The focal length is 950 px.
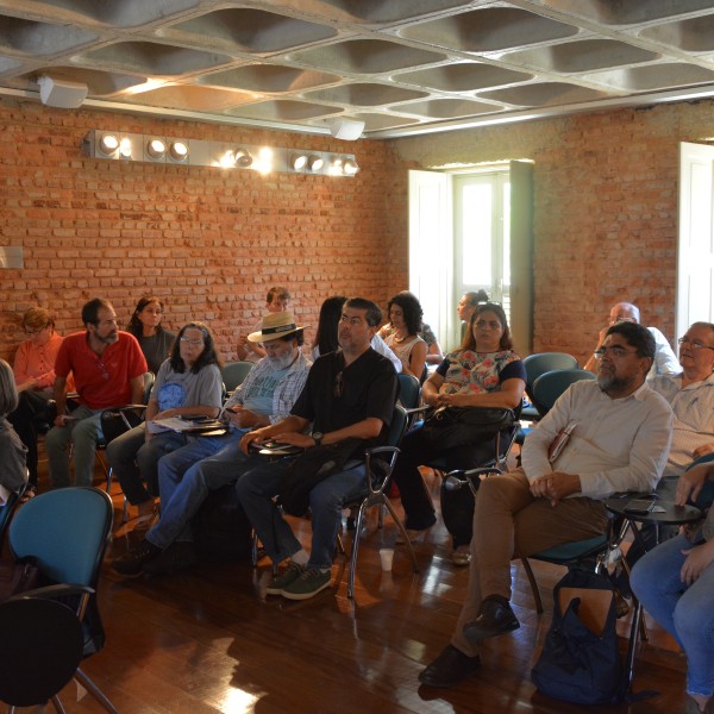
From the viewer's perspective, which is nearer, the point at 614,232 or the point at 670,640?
the point at 670,640

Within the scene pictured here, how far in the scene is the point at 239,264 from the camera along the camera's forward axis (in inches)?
383

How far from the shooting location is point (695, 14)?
18.5 feet

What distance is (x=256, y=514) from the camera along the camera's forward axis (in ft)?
16.2

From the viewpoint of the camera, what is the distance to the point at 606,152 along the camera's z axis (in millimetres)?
9086

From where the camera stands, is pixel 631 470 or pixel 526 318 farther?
pixel 526 318

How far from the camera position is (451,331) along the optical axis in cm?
1100

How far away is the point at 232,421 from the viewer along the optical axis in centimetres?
541

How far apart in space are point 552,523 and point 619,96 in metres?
5.53

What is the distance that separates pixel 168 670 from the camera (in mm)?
4008

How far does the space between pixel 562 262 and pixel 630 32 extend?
368 cm

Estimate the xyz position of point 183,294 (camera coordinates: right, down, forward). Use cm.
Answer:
(-169, -61, 924)

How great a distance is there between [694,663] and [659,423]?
109 cm

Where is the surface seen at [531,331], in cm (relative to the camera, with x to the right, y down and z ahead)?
(181, -27, 984)

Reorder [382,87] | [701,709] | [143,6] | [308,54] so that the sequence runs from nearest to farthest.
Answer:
[701,709], [143,6], [308,54], [382,87]

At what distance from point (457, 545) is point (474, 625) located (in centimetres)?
168

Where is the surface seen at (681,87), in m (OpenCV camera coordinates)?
(2.72, -2.26, 7.95)

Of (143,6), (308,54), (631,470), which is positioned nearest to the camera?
(631,470)

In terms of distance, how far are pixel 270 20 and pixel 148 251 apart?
10.3 ft

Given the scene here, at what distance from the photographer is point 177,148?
8.91 metres

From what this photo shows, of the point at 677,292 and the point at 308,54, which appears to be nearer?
the point at 308,54

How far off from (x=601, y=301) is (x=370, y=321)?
481 cm

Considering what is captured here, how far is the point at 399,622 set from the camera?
4469mm
